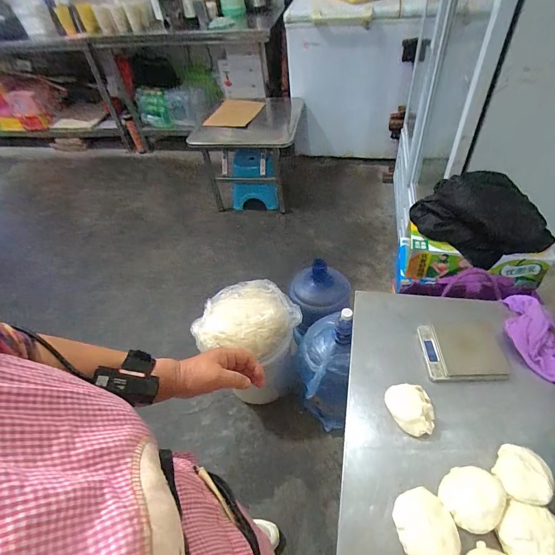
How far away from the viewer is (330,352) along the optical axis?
103.0 centimetres

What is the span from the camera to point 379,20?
6.503 ft

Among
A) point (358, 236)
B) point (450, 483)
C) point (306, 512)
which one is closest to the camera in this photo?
point (450, 483)

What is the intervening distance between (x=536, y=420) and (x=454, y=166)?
29.07 inches

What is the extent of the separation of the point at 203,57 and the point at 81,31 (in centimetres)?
72.0

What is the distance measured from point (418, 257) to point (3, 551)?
3.135 feet

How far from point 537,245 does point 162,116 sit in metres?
2.542

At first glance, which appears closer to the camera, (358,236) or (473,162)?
(473,162)

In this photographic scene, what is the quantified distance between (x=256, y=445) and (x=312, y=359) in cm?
44.3

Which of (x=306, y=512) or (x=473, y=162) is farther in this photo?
(x=306, y=512)

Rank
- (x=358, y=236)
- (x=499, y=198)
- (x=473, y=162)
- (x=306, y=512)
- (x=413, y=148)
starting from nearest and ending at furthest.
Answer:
(x=499, y=198) < (x=473, y=162) < (x=306, y=512) < (x=413, y=148) < (x=358, y=236)

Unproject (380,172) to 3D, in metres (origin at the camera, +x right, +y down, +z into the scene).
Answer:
(0.763, -0.769, 2.546)

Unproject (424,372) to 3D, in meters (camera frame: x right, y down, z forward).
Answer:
(0.241, 0.157, 0.539)

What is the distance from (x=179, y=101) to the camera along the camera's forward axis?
2503mm

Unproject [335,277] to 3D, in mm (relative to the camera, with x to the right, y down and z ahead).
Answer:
(218, 5, 1277)

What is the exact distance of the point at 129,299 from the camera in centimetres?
197.4

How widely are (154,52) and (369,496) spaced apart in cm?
267.4

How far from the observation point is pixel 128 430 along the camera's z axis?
0.820ft

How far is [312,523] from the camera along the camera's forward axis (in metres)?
1.037

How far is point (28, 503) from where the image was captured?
0.541 ft

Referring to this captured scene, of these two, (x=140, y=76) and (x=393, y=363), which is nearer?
(x=393, y=363)

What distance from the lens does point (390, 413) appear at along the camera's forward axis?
505 millimetres

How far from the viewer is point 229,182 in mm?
2277
